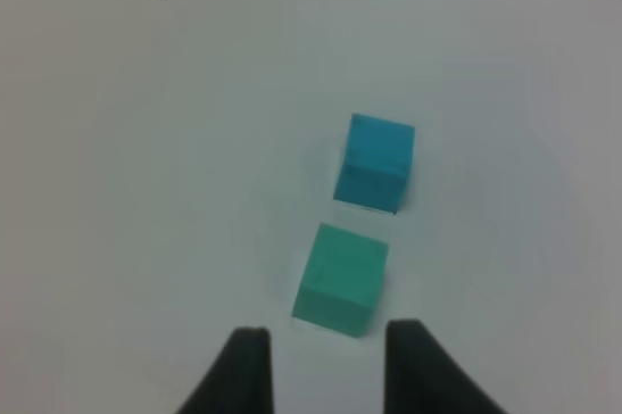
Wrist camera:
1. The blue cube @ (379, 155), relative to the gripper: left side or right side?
right
